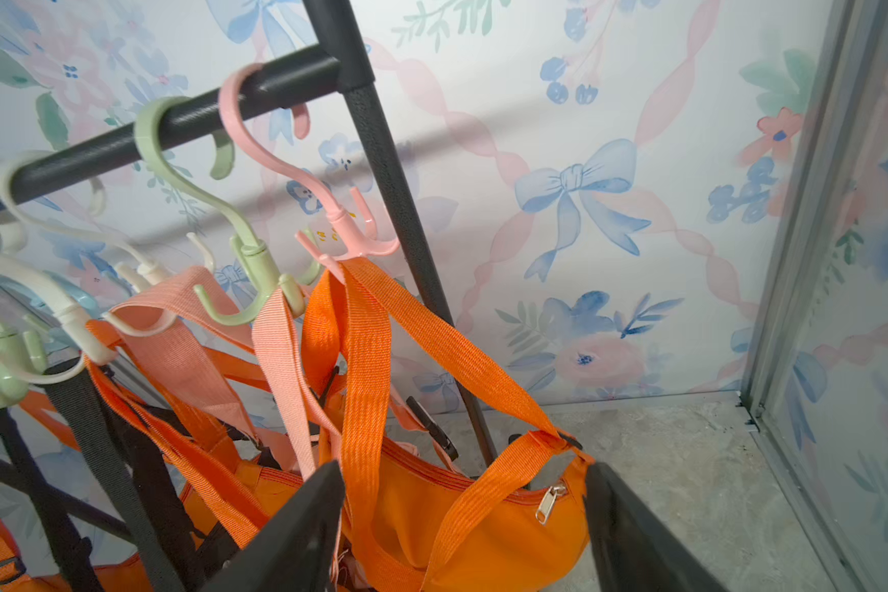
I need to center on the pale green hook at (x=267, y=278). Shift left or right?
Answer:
left
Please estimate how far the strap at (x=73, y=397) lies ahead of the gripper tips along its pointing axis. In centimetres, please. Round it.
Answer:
I'd say 13 centimetres.
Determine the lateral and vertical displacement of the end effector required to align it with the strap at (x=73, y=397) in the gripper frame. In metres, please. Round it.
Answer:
The gripper should go 0.29 metres left and 0.09 metres down.
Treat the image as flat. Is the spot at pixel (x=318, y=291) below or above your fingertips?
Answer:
The spot at pixel (x=318, y=291) appears above the fingertips in the image.
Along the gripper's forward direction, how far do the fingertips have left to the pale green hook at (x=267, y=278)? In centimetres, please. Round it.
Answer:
Approx. 13 centimetres.
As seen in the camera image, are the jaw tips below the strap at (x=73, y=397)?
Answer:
Yes.
